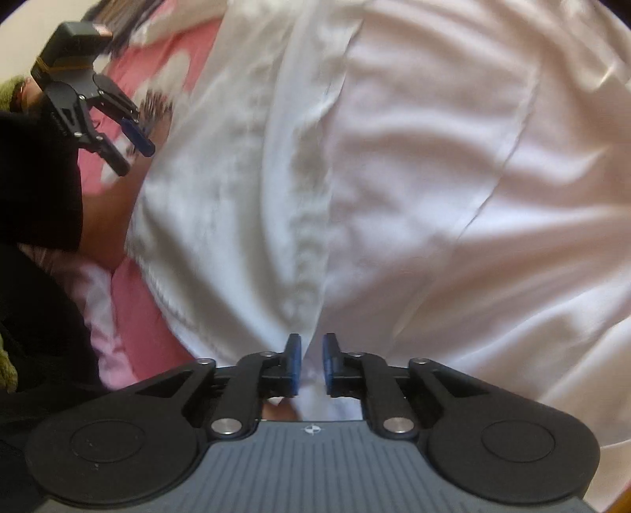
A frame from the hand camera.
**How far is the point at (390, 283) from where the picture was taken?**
about 6.2 inches

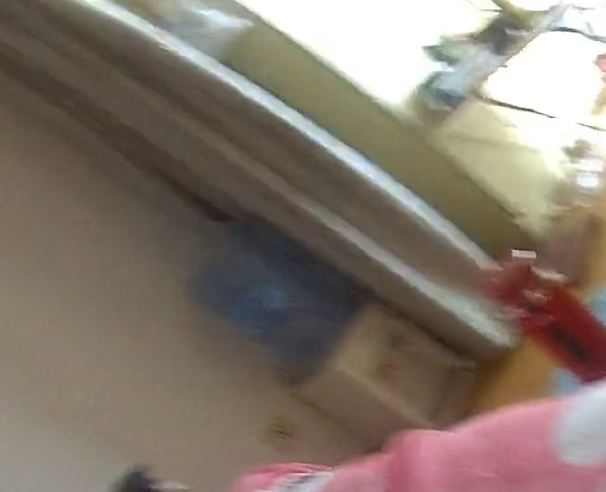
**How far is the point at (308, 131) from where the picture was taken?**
about 63.2 inches

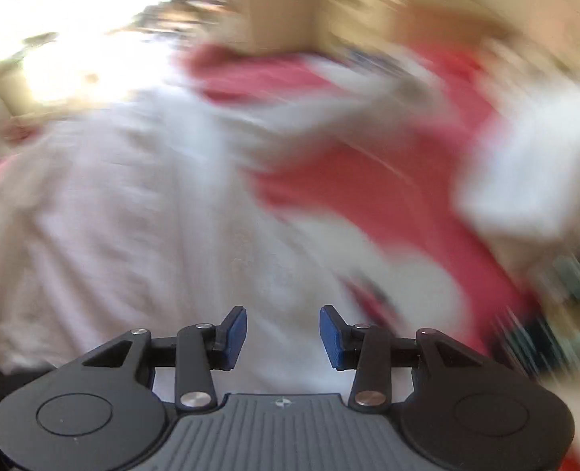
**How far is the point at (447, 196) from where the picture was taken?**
about 11.8 inches

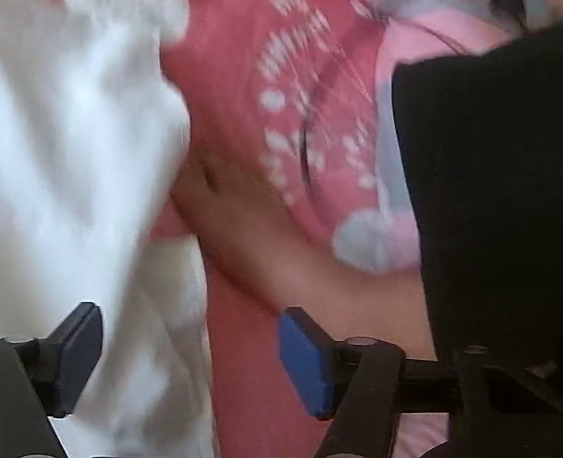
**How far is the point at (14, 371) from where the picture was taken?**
about 3.2 inches

